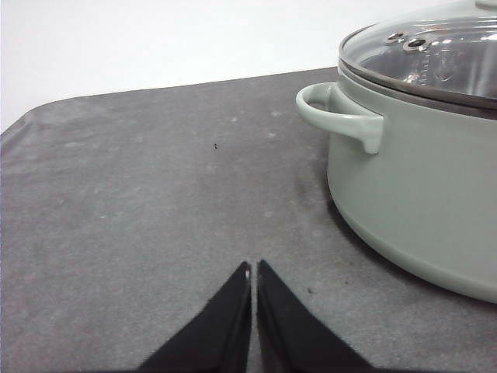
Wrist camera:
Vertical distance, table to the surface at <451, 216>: 0.077 metres
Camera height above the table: 0.211 metres
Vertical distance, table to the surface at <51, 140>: 0.000 metres
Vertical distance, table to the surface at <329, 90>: 0.121 metres
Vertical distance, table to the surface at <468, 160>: 0.113 metres
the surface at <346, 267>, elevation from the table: 0.000 metres
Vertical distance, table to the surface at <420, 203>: 0.079 metres
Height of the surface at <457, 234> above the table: 0.067 metres
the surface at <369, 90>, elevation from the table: 0.135 metres
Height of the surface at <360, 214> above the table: 0.045 metres
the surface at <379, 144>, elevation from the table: 0.107 metres
